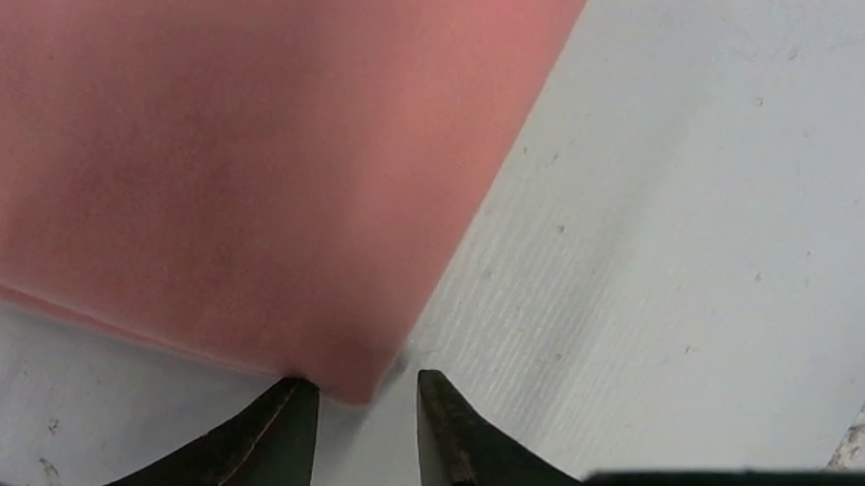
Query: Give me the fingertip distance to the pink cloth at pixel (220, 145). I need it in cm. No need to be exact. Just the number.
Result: 6
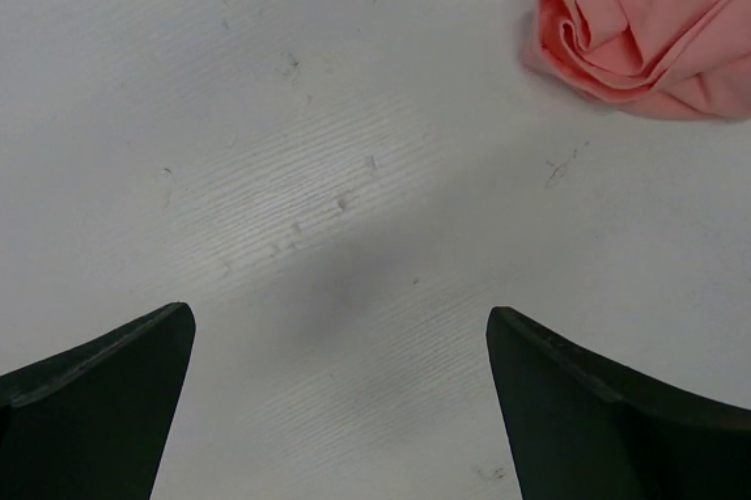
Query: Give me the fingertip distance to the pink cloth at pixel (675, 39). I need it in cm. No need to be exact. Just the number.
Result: 26
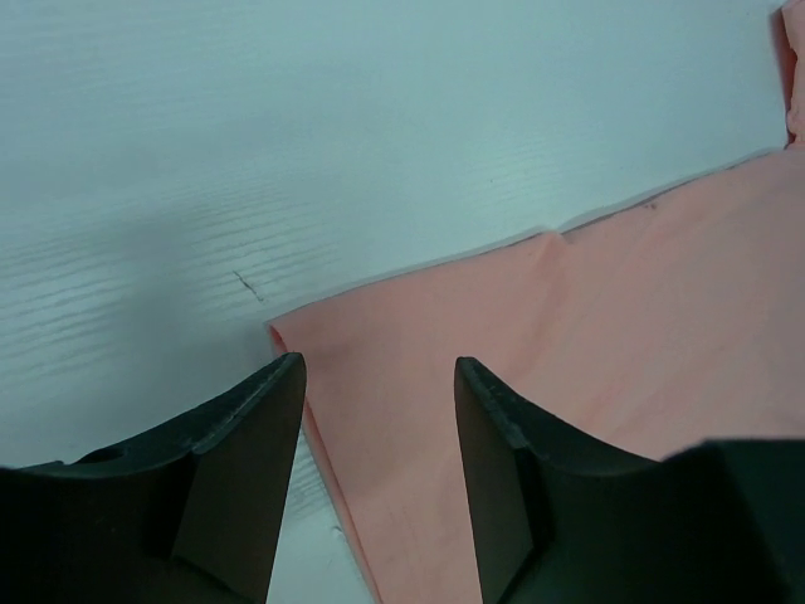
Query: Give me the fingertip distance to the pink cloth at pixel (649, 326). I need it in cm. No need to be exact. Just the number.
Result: 22
